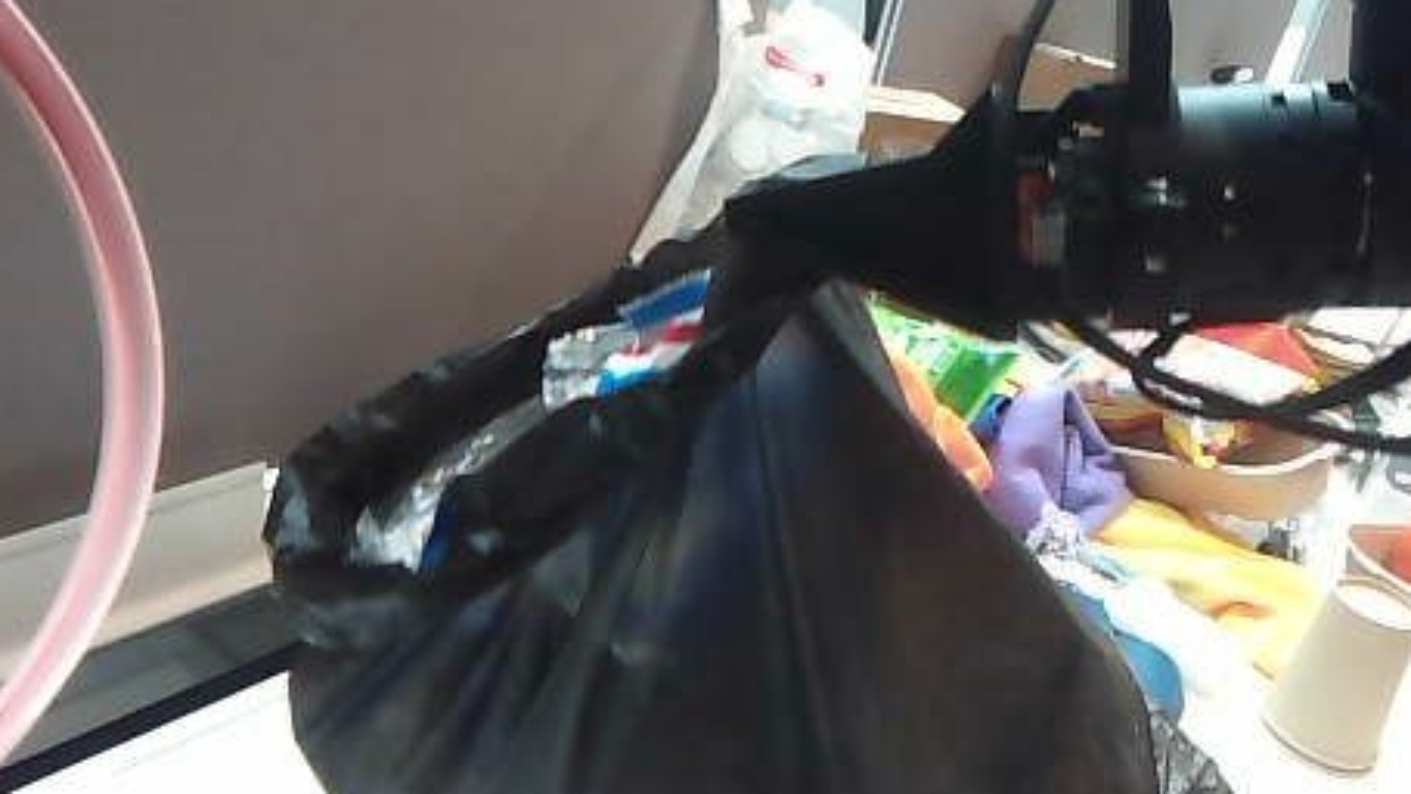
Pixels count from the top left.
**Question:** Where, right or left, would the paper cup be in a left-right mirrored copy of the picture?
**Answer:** left

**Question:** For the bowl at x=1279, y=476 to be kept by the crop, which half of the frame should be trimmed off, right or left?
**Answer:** left

